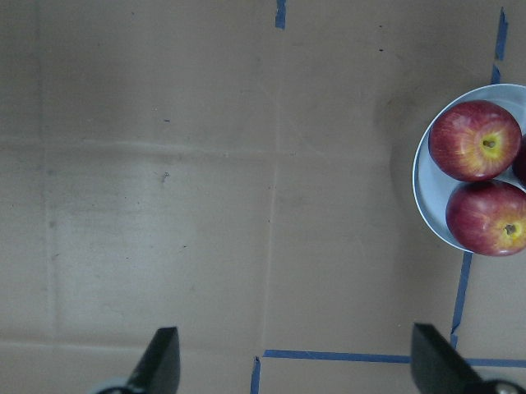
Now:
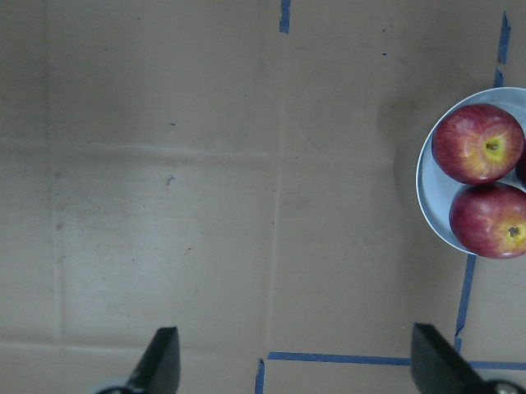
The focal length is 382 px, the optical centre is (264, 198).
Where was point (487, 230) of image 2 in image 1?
[484, 227]
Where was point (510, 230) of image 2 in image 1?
[507, 227]
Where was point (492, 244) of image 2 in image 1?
[489, 241]
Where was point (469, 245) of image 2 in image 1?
[465, 243]
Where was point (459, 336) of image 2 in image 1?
[454, 334]
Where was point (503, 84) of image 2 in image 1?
[500, 80]
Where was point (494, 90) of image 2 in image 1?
[491, 87]
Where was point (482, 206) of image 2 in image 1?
[478, 203]
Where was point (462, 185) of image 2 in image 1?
[458, 183]
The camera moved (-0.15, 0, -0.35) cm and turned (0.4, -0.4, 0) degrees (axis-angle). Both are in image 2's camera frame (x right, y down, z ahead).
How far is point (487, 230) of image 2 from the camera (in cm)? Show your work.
Same point in image 1: (484, 227)
Lens distortion: small
Without the rotation = (484, 227) rotated by (-0.4, 0.4, 0) degrees = (488, 230)
Shift in x = 488 - 487 = 1 px, too small to triangulate
Depth ≈ 37.1 cm
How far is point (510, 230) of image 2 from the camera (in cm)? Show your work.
Same point in image 1: (507, 227)
Lens distortion: small
Without the rotation = (507, 227) rotated by (-0.4, 0.4, 0) degrees = (511, 230)
Shift in x = 511 - 510 = 1 px, too small to triangulate
Depth ≈ 36.3 cm
